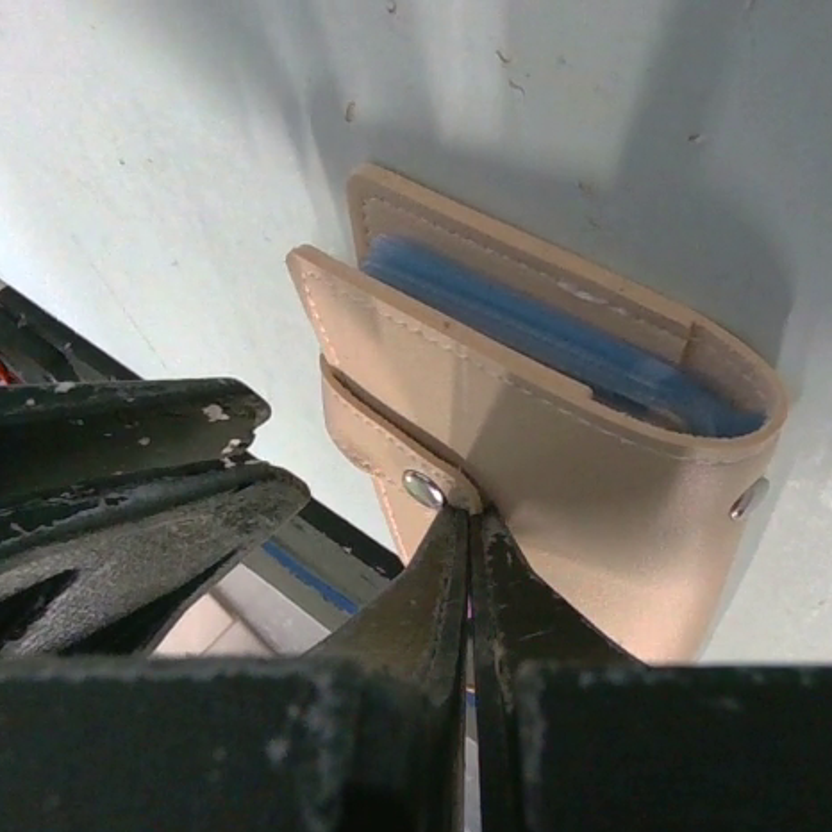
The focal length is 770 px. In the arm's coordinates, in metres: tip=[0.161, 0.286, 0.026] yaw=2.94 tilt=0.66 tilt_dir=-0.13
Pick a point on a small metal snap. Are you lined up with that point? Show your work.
Small metal snap: at (422, 490)
Going straight down, the gripper lands at: (516, 469)
Gap right in the picture: about -0.009 m
Gap up in the picture: about 0.007 m, after correcting for the viewing angle (in raw pixels, the point is below the landing spot)
Picture right, in the arm's axes = (cos(yaw), sin(yaw)) = (cos(2.94), sin(2.94)) = (-0.980, 0.200)
Picture up, in the arm's axes = (-sin(yaw), cos(yaw)) = (-0.200, -0.980)
Move = gap right * picture right + gap up * picture up = -0.009 * (-0.980, 0.200) + 0.007 * (-0.200, -0.980) = (0.007, -0.009) m
Target = tip + move = (0.161, 0.286) + (0.007, -0.009) = (0.168, 0.277) m
Distance to move = sqrt(0.007^2 + (-0.009)^2) = 0.011 m
Lined up (within 0.02 m)? 0.011 < 0.02, so yes
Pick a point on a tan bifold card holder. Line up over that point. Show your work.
Tan bifold card holder: at (470, 427)
Going straight down, the gripper lands at: (516, 469)
Gap right in the picture: about 0.001 m
Gap up in the picture: about 0.032 m
Picture right, in the arm's axes = (cos(yaw), sin(yaw)) = (cos(2.94), sin(2.94)) = (-0.980, 0.200)
Picture up, in the arm's axes = (-sin(yaw), cos(yaw)) = (-0.200, -0.980)
Move = gap right * picture right + gap up * picture up = 0.001 * (-0.980, 0.200) + 0.032 * (-0.200, -0.980) = (-0.007, -0.031) m
Target = tip + move = (0.161, 0.286) + (-0.007, -0.031) = (0.154, 0.255) m
Distance to move = sqrt((-0.007)^2 + (-0.031)^2) = 0.032 m
Lined up before moving (within 0.02 m)? 0.032 >= 0.02, so no
